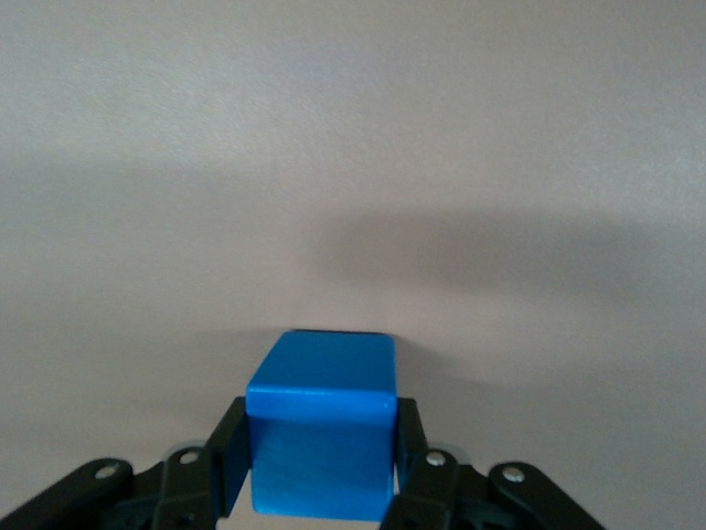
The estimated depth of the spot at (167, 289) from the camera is 18.6 cm.
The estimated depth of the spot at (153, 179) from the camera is 17.7 cm.
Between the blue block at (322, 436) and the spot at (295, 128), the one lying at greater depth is the spot at (295, 128).
